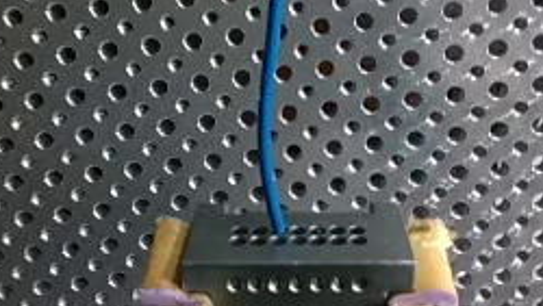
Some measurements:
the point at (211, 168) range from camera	12.5 inches
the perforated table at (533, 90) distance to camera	11.7 inches
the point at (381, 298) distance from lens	4.2 inches
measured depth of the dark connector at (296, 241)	4.3 inches
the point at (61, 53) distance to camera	12.1 inches
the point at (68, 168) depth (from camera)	12.6 inches
